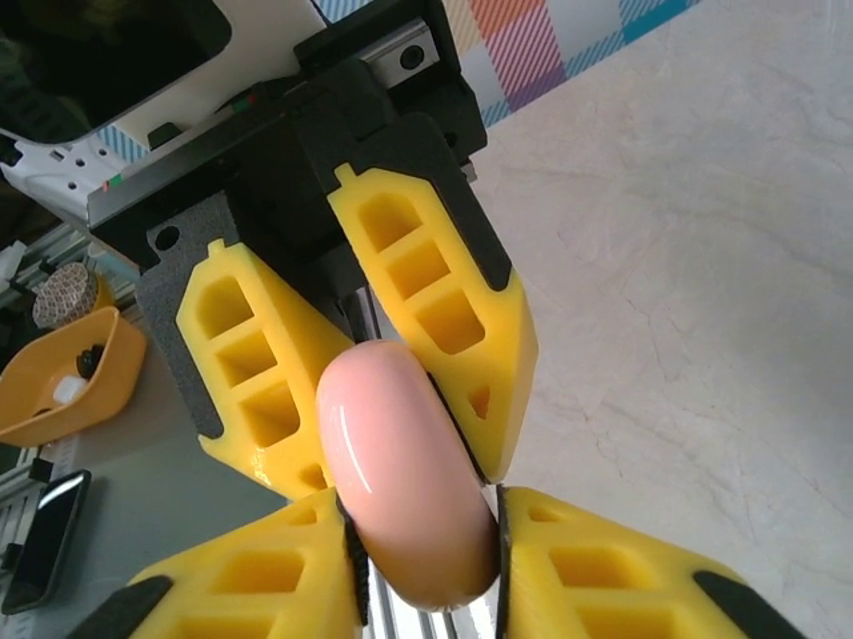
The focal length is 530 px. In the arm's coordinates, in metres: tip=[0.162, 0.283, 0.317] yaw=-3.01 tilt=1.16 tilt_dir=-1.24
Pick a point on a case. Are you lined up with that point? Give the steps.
Case: pixel (407, 466)
Going straight down, the gripper lands at: (428, 518)
Gap right in the picture ~ 0.006 m, ignoring height (the point only appears left of the landing spot because of the viewpoint)
Gap up in the picture ~ 0.000 m
Picture right, in the arm's axes = (cos(yaw), sin(yaw)) = (cos(-3.01), sin(-3.01)) = (-0.991, -0.131)
Picture up, in the arm's axes = (-sin(yaw), cos(yaw)) = (0.131, -0.991)
Move = gap right * picture right + gap up * picture up = 0.006 * (-0.991, -0.131) + 0.000 * (0.131, -0.991) = (-0.006, -0.001) m
New position = tip + move = (0.162, 0.283) + (-0.006, -0.001) = (0.156, 0.282) m
Distance to move = sqrt((-0.006)**2 + (-0.001)**2) = 0.006 m
Lined up (within 0.02 m)? 0.006 < 0.02, so yes
